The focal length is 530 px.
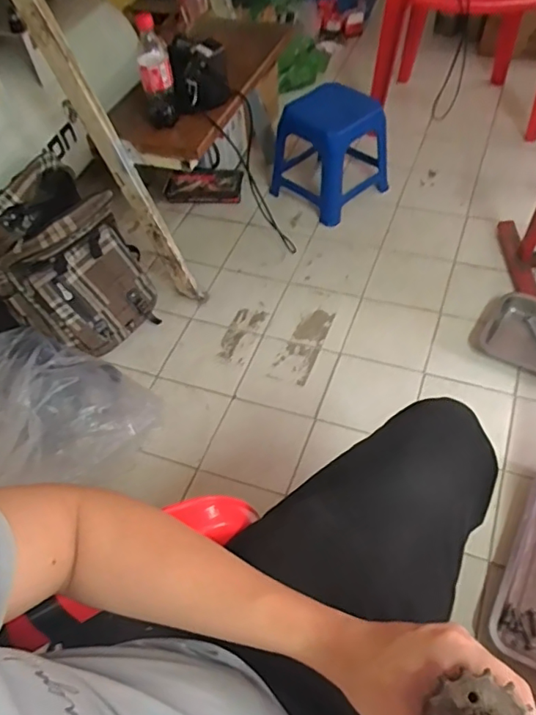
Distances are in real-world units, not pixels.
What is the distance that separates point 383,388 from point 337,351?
15.4cm

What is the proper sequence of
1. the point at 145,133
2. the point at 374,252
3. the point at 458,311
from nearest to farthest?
the point at 145,133
the point at 458,311
the point at 374,252

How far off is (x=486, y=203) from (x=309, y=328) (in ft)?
2.139

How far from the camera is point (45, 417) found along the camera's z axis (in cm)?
99.5

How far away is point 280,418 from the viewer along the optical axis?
1176 millimetres

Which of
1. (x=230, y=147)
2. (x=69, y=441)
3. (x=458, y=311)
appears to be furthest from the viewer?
(x=230, y=147)

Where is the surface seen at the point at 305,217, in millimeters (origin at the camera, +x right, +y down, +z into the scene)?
(104, -385, 1555)

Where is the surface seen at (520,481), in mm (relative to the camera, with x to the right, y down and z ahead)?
(497, 245, 1039)

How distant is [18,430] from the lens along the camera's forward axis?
0.884 metres

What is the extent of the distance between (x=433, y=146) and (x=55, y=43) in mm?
1185

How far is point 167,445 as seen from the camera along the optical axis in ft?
3.705

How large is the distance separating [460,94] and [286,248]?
875 millimetres

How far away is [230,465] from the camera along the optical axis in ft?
3.650

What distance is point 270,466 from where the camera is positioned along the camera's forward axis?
1.107m

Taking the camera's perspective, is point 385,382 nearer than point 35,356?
No

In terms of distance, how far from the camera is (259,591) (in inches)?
14.04

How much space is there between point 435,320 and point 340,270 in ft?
0.906

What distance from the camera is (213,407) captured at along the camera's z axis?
1.196m

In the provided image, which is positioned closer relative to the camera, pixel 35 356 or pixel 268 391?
pixel 35 356

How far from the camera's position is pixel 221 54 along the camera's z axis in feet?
4.062

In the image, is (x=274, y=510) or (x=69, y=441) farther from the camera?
(x=69, y=441)

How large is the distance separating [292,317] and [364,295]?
197 mm

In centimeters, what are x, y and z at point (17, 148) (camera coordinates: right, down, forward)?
(-51.7, -42.5, 115.0)
